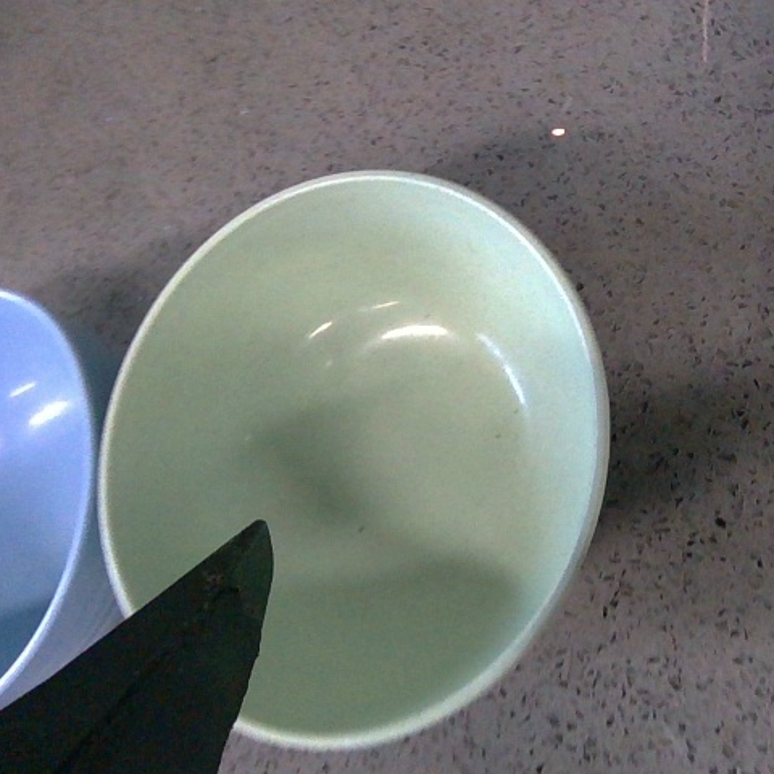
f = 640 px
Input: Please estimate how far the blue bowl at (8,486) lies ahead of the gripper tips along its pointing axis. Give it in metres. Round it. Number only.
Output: 0.11
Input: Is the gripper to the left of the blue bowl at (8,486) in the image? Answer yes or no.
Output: no
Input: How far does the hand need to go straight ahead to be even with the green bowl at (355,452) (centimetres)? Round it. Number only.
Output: 8
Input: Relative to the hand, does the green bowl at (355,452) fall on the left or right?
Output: left
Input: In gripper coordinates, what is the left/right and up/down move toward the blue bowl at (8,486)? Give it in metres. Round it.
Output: left by 0.18, then down by 0.07
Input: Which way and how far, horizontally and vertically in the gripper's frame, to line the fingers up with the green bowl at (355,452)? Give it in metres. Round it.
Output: left by 0.04, then down by 0.04
